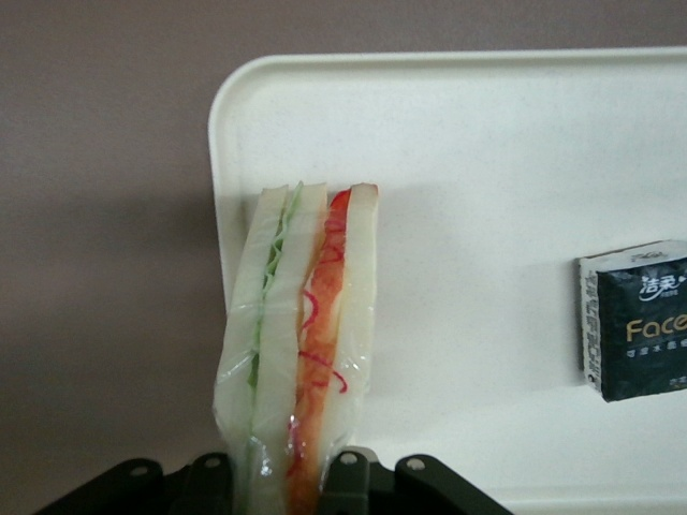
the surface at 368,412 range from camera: 24 cm
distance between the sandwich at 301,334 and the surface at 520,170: 15 cm
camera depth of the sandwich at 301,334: 12 cm
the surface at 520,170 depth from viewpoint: 21 cm
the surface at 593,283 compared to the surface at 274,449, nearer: the surface at 274,449
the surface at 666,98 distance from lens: 21 cm
